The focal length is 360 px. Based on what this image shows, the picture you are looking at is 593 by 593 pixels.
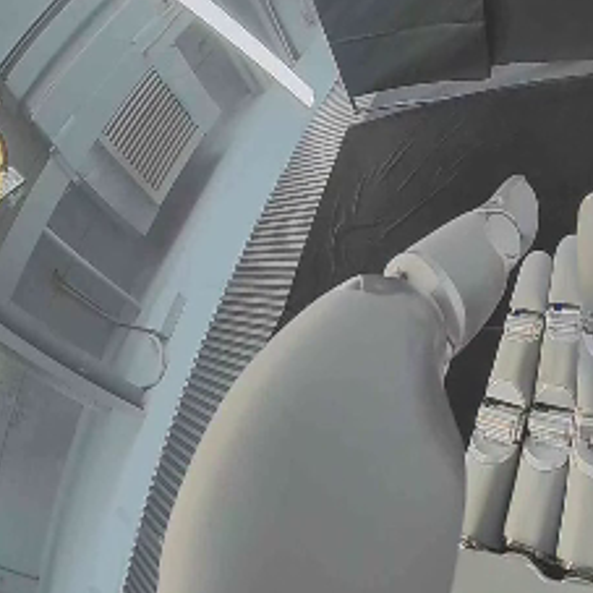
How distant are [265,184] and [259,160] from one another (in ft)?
0.703

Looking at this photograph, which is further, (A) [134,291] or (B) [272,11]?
(B) [272,11]

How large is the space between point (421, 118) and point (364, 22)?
14.42 inches

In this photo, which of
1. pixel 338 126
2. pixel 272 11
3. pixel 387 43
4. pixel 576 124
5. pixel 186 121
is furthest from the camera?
pixel 272 11

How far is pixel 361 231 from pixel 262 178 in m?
0.741

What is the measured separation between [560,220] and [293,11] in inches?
99.70

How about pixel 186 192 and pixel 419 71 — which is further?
pixel 186 192

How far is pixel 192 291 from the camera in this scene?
1528 mm

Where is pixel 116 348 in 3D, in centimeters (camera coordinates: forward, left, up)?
(169.1, 89.0, -17.7)

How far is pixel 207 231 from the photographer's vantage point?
169.9 cm

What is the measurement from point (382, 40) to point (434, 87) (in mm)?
246

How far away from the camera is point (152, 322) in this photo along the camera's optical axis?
5.284 feet

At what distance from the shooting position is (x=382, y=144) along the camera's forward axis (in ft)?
4.009

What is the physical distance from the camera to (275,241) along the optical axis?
4.368 feet

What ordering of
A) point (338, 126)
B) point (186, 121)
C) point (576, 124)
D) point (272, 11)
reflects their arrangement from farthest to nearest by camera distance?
point (272, 11), point (186, 121), point (338, 126), point (576, 124)

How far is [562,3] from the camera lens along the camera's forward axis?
0.774 m

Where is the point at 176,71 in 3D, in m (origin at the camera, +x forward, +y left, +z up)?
(1.790, 0.687, 0.926)

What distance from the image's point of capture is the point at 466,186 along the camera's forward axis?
885 millimetres

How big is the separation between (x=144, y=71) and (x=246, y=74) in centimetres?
90.3

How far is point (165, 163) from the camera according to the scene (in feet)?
5.881

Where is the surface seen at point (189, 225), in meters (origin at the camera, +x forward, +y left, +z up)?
(1.838, 0.554, 0.285)

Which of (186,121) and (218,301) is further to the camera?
(186,121)

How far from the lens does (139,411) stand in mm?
1391
